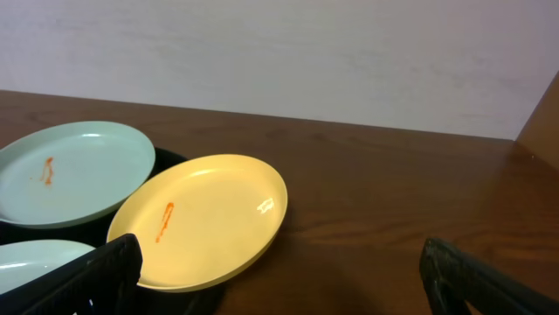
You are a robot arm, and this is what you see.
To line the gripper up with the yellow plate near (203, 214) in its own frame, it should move 8.5 centimetres left and 12.3 centimetres down.
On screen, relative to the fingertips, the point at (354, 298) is lower.
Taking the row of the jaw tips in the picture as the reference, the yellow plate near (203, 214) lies above it.
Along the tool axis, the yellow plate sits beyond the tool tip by 19.3 centimetres.
